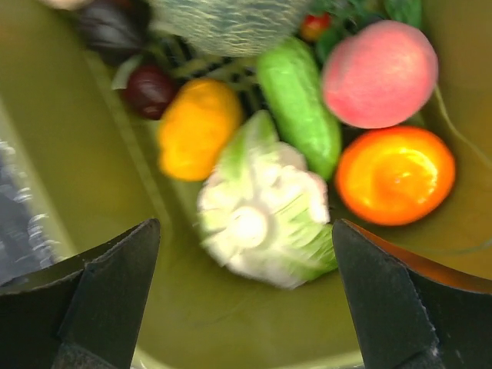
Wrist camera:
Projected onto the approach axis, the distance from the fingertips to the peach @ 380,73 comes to ten centimetres.
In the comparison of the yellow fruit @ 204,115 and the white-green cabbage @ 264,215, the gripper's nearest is the white-green cabbage.
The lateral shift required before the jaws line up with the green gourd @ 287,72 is three centimetres right.
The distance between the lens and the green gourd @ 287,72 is twenty-three centimetres.
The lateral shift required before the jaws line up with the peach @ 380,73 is nine centimetres right.
